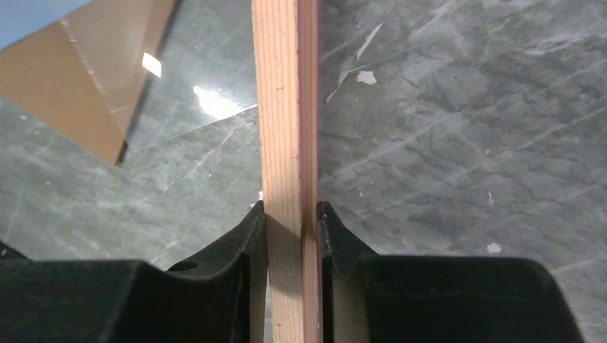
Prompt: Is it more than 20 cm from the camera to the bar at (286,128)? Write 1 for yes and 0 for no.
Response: 0

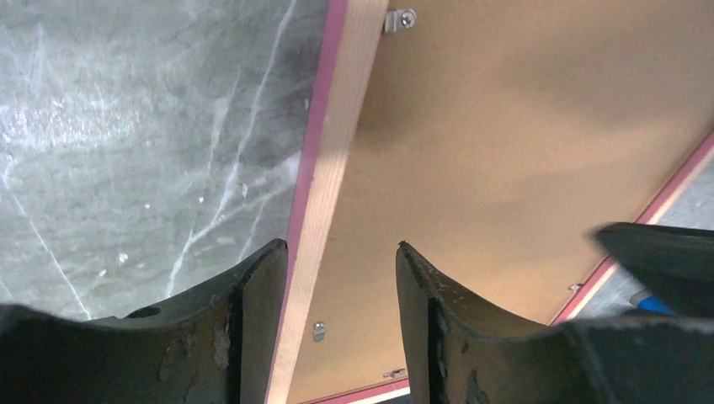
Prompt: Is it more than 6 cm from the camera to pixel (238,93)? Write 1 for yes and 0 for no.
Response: 1

